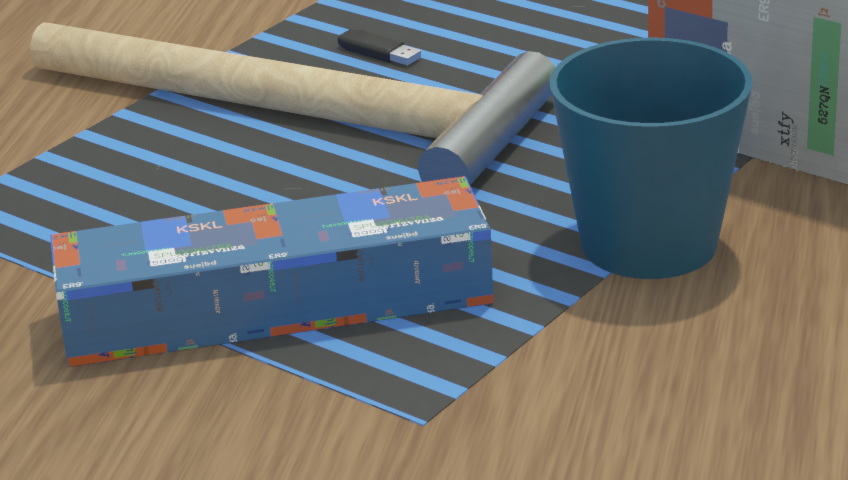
nearer item, the cup at (x=650, y=169) vs the USB stick at (x=378, y=47) ... The cup
nearer item, the box at (x=271, y=270) vs the hammer at (x=317, y=91) ... The box
nearer item, the spot at (x=293, y=69) vs the spot at (x=398, y=230) ... The spot at (x=398, y=230)
estimated depth of the spot at (x=708, y=253) ... 911 millimetres
